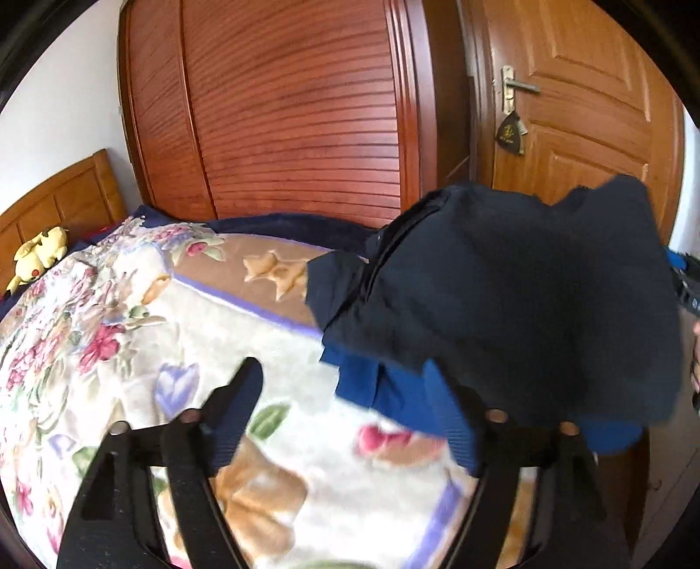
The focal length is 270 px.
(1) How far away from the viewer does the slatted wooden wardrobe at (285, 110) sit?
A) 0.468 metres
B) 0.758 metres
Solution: A) 0.468 metres
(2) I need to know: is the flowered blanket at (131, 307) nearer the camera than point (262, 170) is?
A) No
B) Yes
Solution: B) Yes
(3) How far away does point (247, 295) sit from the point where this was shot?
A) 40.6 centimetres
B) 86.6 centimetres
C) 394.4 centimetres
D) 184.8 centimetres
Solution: A) 40.6 centimetres
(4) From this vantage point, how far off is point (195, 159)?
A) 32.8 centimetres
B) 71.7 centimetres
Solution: B) 71.7 centimetres
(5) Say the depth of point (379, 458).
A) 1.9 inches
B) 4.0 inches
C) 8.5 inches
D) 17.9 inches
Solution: C) 8.5 inches
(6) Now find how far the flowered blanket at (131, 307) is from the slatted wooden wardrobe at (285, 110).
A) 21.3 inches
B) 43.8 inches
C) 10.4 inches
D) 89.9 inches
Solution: A) 21.3 inches
